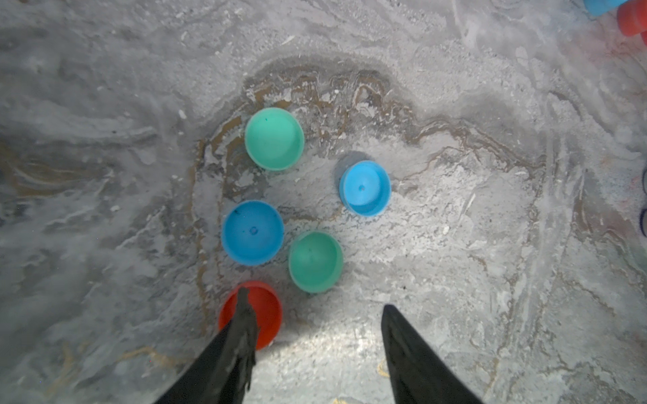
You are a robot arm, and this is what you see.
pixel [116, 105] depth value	9.3 cm
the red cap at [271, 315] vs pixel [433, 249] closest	the red cap at [271, 315]
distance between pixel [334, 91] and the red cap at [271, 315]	10.7 cm
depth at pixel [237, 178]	10.5 cm
